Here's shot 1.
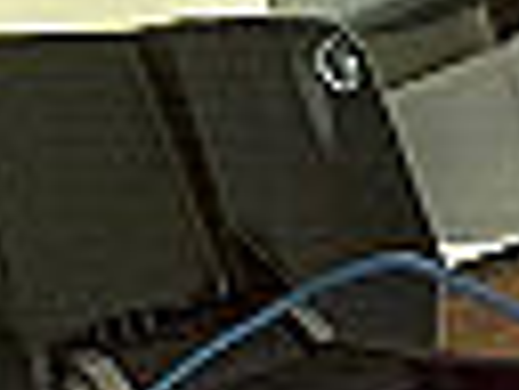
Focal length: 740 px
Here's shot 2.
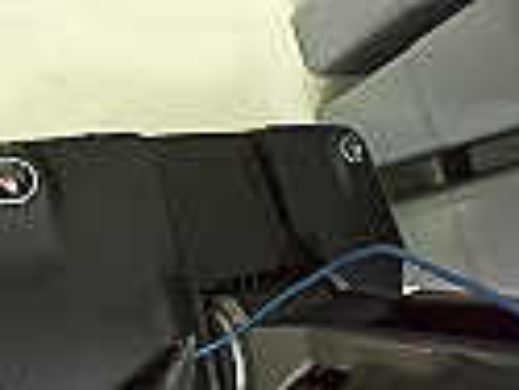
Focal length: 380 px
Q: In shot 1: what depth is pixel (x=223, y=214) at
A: 23.2 inches
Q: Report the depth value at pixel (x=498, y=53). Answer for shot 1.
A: 31.8 inches
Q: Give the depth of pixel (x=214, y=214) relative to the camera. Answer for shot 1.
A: 23.3 inches
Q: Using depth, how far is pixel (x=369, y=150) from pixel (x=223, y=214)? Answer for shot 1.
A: 7.5 inches
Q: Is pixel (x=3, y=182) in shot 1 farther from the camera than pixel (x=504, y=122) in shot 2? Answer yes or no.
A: no
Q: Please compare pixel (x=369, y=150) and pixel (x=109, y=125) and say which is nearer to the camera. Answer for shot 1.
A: pixel (x=109, y=125)
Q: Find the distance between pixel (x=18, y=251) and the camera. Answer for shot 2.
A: 16.1 inches
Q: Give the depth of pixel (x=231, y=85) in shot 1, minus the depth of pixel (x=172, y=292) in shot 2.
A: 6.9 inches
